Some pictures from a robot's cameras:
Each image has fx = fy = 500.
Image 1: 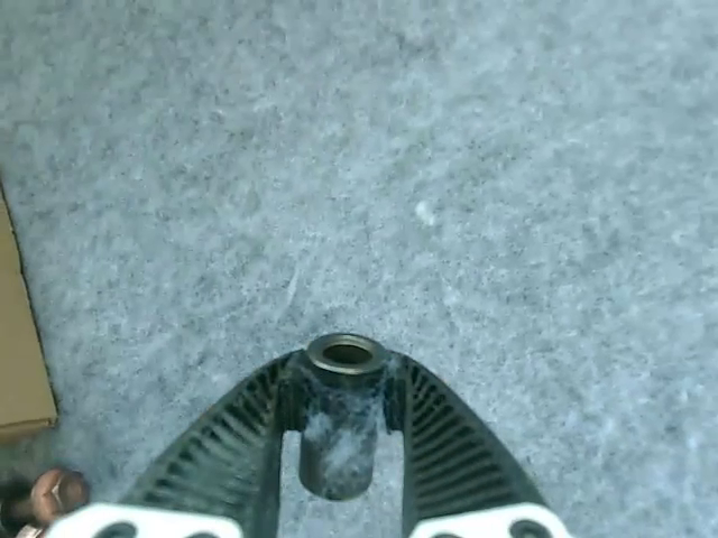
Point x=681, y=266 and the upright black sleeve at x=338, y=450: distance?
11.2cm.
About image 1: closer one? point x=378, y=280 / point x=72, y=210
Point x=378, y=280.
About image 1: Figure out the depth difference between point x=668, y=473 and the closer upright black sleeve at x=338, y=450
2.8cm.
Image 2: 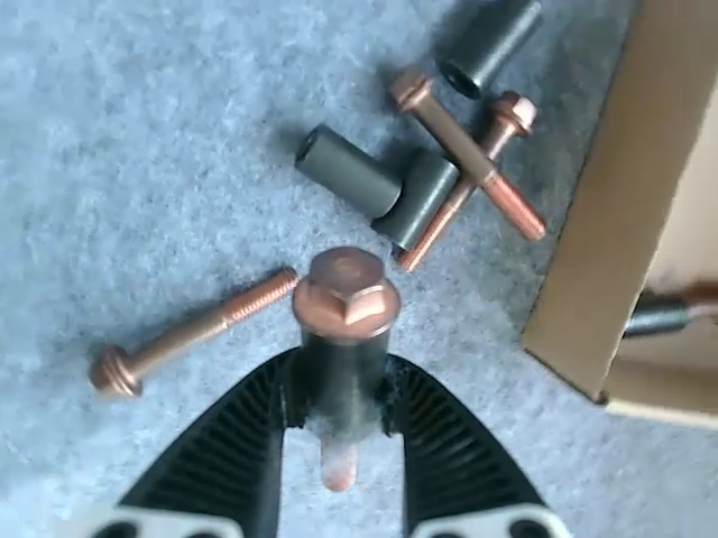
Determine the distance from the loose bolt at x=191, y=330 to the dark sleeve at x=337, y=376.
8.6cm.
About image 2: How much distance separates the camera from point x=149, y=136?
15.9cm.
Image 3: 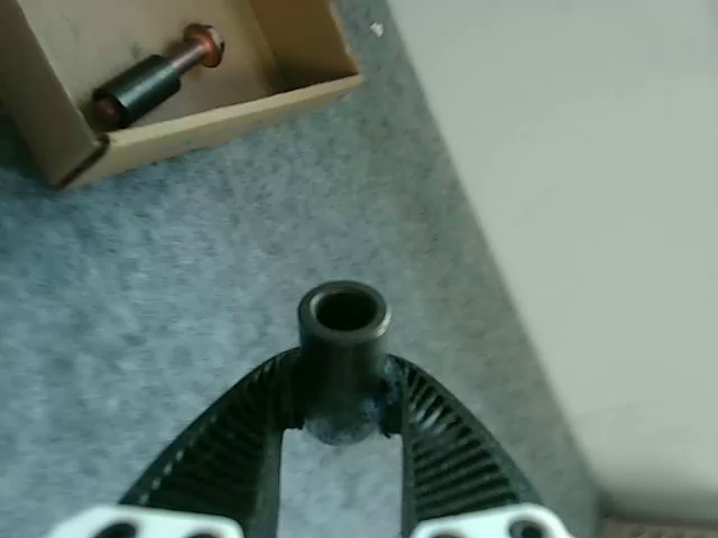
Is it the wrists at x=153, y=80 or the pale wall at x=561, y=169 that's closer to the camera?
The wrists.
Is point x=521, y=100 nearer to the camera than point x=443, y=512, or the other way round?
Point x=443, y=512.
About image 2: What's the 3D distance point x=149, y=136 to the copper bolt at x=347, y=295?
10.4cm.
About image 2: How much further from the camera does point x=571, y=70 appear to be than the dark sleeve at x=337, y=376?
8.9cm.
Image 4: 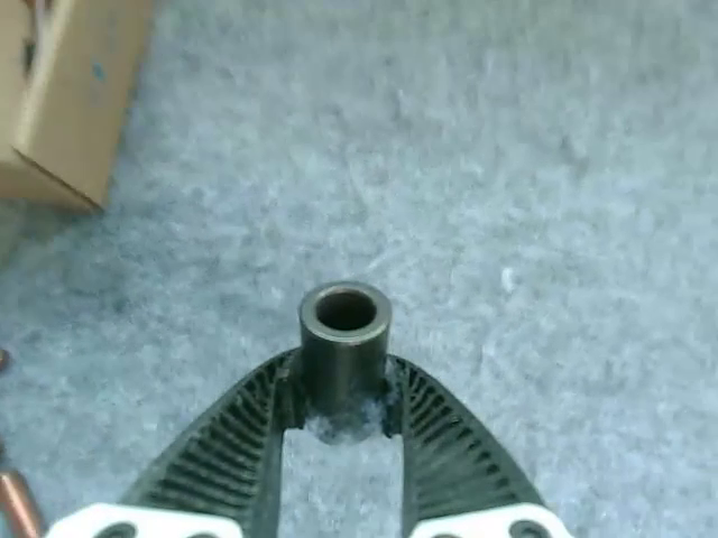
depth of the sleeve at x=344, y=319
11.3cm.
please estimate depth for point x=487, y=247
20.6cm.
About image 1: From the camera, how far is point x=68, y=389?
20.3cm.
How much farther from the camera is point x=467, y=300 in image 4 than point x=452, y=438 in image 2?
10.5cm.
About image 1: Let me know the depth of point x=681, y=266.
14.9cm.
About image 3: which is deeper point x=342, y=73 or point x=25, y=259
Point x=342, y=73.
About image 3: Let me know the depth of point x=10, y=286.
17.8cm.
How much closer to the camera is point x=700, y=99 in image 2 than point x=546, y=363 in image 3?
30.4cm.
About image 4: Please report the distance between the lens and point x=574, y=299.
20.2cm.
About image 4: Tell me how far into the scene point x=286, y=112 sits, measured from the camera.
21.7cm.
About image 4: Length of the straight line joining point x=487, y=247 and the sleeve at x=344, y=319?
10.8cm.
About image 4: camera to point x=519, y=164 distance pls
21.4cm.
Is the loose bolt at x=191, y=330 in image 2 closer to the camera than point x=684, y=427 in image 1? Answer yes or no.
No.
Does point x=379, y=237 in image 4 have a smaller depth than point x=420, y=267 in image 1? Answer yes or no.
No.
